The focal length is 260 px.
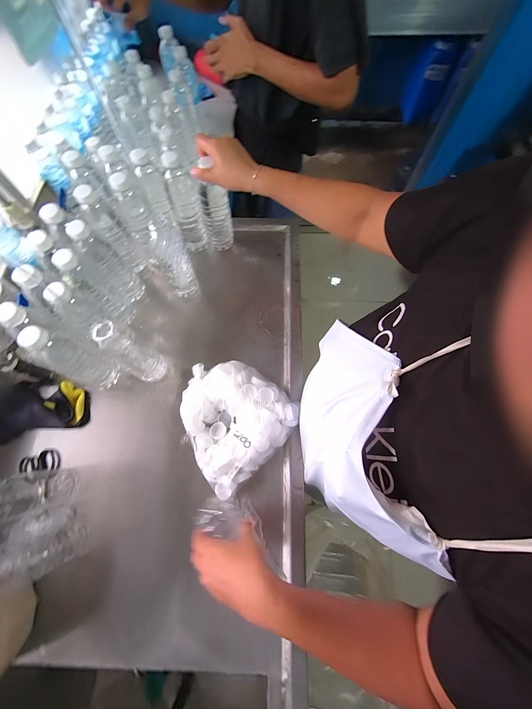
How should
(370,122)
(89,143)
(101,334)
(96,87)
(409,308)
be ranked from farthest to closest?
1. (370,122)
2. (96,87)
3. (89,143)
4. (101,334)
5. (409,308)

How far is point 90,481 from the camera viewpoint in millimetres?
490

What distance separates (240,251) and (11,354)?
0.496 m

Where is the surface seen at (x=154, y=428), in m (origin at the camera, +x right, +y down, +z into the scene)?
(-0.222, 0.148, 0.525)

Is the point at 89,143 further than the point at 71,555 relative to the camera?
Yes

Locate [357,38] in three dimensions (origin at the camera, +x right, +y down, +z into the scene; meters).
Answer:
(0.190, -0.658, 0.548)

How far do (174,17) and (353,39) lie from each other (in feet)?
1.752

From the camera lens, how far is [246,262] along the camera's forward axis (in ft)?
2.156

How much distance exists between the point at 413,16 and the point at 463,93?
406 mm

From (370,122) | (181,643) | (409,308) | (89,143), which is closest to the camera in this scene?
(409,308)

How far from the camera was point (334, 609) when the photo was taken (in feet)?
0.982

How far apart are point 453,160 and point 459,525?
182.9cm

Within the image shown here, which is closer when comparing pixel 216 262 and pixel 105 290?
pixel 105 290

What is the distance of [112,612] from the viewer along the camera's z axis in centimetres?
42.8

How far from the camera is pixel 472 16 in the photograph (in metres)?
0.938

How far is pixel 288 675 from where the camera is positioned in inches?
15.58

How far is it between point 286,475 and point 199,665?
0.985 feet

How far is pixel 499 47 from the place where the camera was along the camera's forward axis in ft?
3.288

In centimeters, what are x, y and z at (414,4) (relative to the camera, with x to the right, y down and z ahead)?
(50.1, -117.9, 88.5)

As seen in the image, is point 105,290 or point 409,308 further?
point 105,290

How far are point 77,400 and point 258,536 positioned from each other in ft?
1.416

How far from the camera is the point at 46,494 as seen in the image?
0.449 metres

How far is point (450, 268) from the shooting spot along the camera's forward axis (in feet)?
0.761
